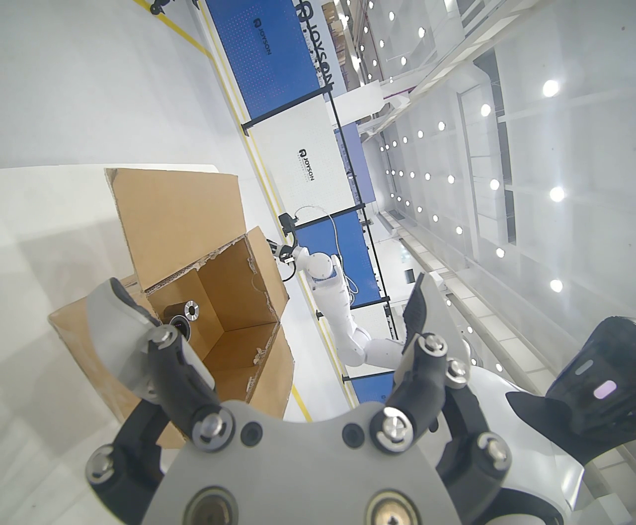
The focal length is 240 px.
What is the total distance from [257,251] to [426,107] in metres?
7.719

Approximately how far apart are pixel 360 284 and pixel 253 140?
2.384m

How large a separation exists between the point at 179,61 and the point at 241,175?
105.5 centimetres

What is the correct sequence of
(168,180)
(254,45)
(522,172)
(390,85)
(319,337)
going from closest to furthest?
1. (168,180)
2. (254,45)
3. (319,337)
4. (522,172)
5. (390,85)

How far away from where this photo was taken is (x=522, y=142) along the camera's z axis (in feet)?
13.143

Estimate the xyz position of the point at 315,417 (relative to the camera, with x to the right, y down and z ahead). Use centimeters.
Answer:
(13.1, 172.7, 268.9)

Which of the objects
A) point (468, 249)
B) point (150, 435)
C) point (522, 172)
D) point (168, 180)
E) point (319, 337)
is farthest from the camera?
point (468, 249)

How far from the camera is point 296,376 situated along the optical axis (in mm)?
2519

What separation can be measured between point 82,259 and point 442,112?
7445 mm

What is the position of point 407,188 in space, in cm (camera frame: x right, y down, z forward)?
(332.4, -251.8, 761.4)

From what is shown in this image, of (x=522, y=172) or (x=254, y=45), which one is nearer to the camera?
(x=254, y=45)

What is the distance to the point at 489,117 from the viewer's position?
177.37 inches

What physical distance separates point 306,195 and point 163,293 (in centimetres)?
279.7

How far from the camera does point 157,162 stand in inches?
55.51

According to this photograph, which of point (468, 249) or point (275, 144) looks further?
point (468, 249)

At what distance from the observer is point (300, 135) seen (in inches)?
109.37

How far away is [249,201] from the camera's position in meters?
2.584

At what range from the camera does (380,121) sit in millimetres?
6347

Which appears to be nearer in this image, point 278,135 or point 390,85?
point 278,135

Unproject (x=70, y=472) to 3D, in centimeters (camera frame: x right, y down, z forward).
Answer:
(-27.5, 24.1, 24.3)

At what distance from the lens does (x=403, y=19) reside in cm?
516.9

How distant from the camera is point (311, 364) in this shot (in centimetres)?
302.3

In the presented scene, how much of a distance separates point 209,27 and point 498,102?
510.0cm
